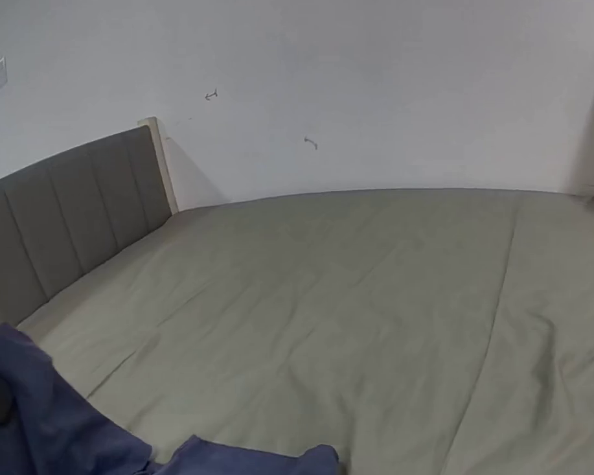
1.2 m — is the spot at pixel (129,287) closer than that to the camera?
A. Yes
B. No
A
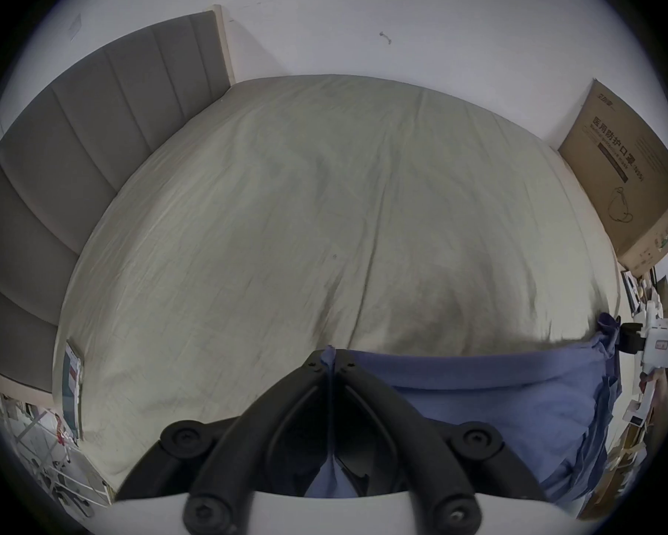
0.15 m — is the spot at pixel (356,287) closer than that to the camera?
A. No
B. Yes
A
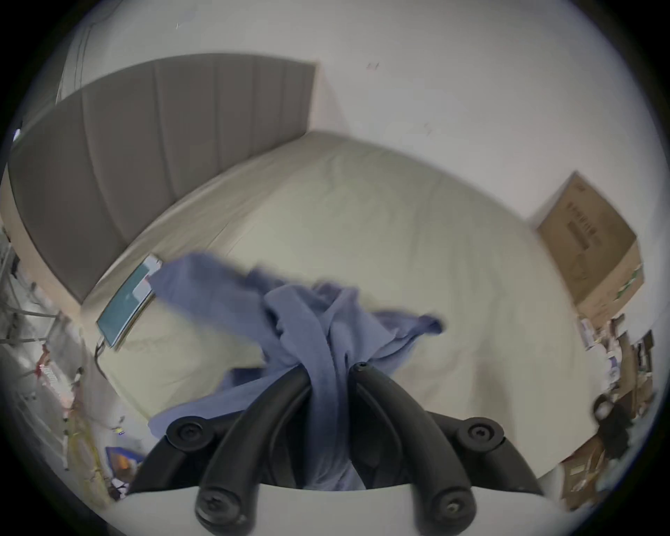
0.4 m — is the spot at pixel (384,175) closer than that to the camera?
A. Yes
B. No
B
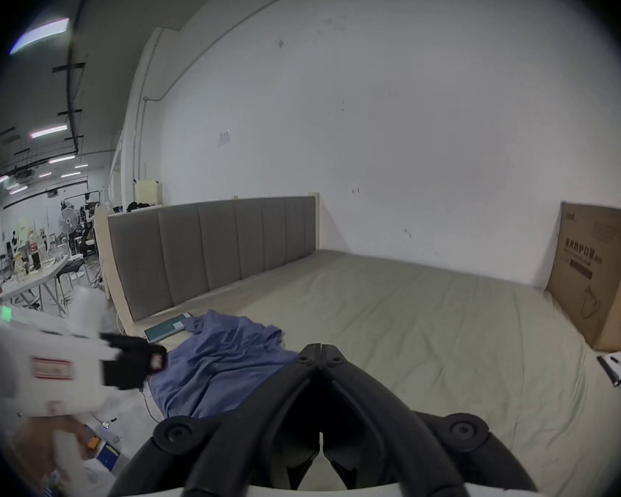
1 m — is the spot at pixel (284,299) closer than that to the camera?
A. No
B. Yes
B
